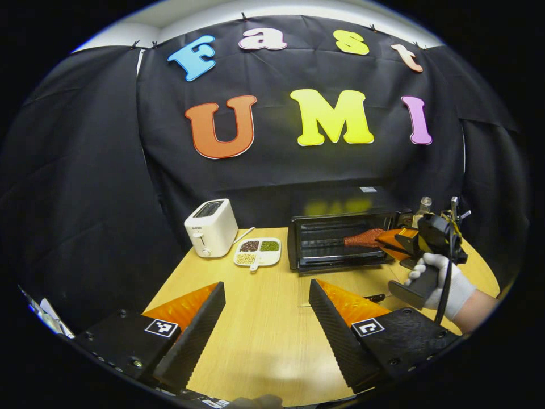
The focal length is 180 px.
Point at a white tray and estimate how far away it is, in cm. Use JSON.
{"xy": [260, 257], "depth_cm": 54.6}
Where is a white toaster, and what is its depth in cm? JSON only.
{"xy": [212, 228], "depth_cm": 51.2}
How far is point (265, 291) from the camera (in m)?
0.425
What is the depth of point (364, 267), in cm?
45.4
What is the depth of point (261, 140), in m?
0.664
